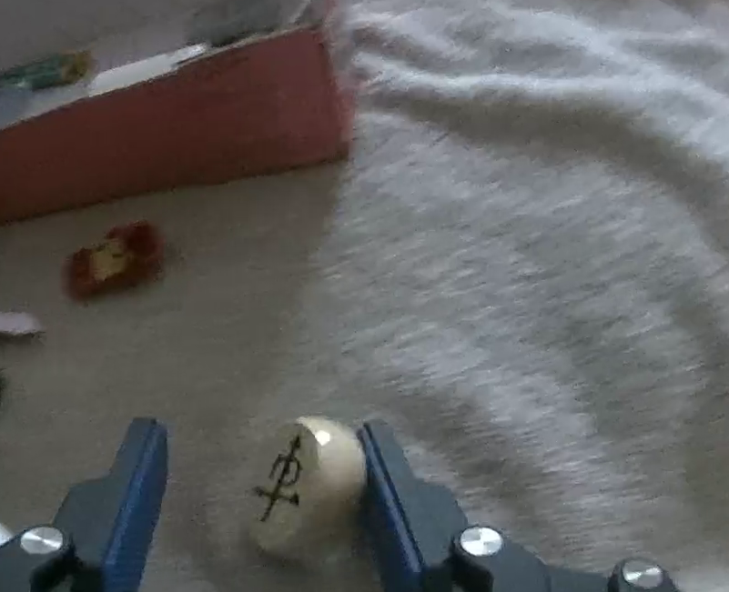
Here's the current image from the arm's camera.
1. Find the real distance, not the image one, between the surface at x=511, y=514 and the surface at x=696, y=22.
24.8 centimeters.
2. With the surface at x=396, y=560 as zero, what's the depth of the surface at x=402, y=122?
11.1 centimeters.
3. Give me the range from the camera to the surface at x=511, y=514.
11.6 centimeters.
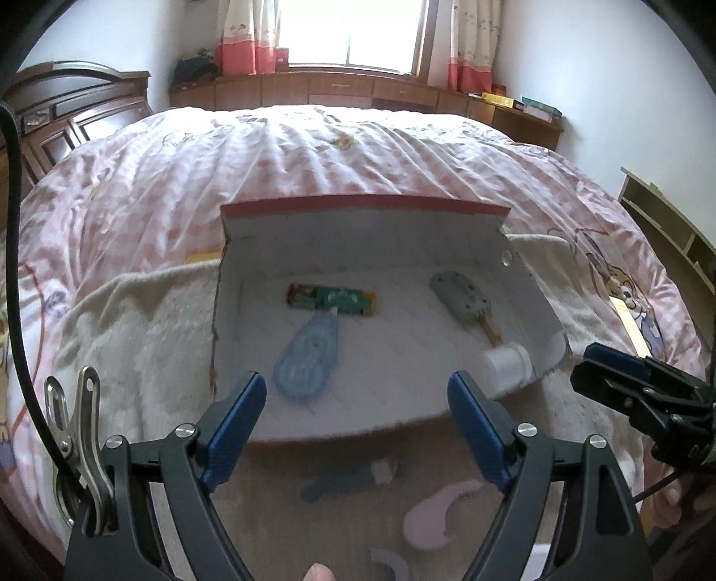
4. Find the real distance, not the image one, between the surface at x=571, y=410 and the surface at x=221, y=304.
34.1 centimeters.
5. With the surface at x=372, y=195 as zero, what's the depth of the surface at x=328, y=185?
15.0 centimeters.
6. Give me the range from the camera to the surface at x=571, y=410.
20.6 centimeters.
